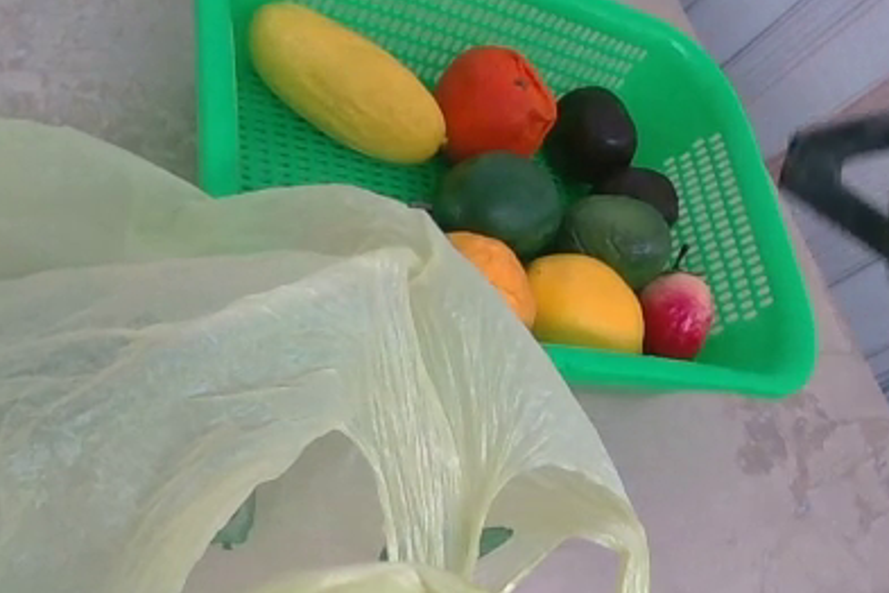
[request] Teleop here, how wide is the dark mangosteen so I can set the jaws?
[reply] about 0.056 meters
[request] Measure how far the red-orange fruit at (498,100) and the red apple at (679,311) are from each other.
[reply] about 0.167 meters
